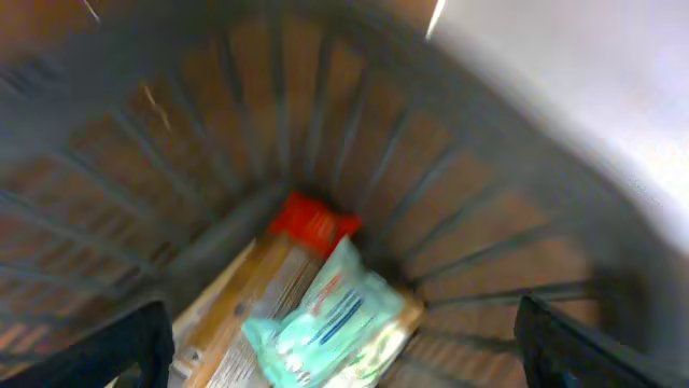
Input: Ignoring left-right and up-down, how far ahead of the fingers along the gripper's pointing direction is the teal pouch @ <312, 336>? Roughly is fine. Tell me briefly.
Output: 167 millimeters along the approach axis.
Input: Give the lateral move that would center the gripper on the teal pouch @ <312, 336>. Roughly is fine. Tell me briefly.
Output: Probably 31 millimeters left.
